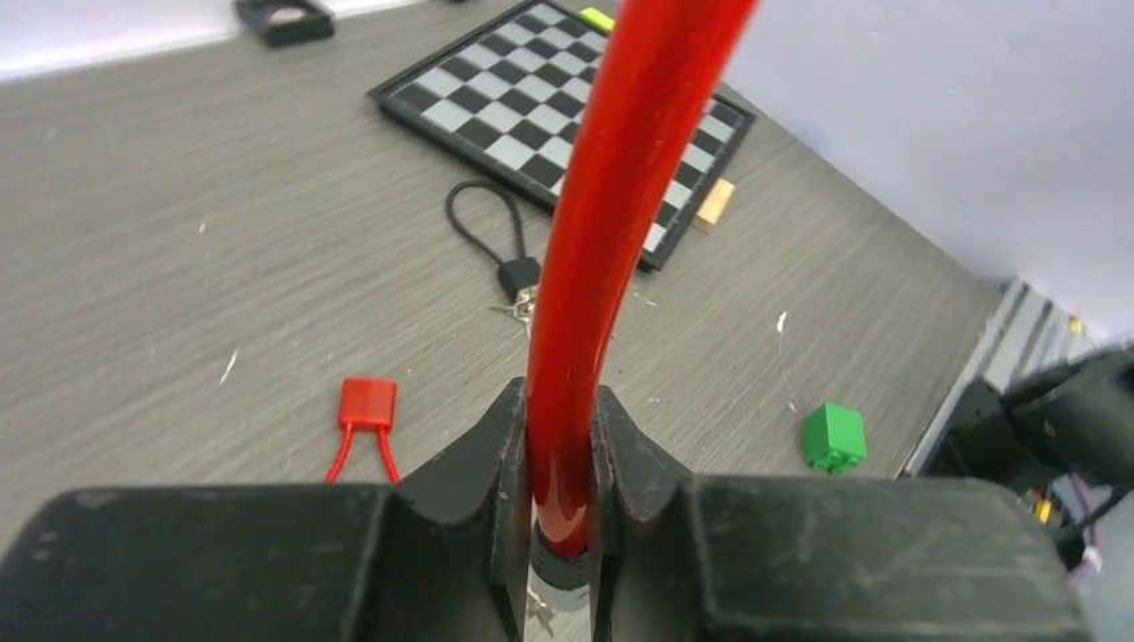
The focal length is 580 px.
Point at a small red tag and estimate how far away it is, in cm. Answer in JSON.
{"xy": [367, 401], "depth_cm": 36.5}
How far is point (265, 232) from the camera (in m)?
0.440
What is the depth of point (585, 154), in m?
0.067
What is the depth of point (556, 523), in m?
0.117
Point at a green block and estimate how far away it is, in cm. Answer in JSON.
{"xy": [833, 436], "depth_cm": 42.9}
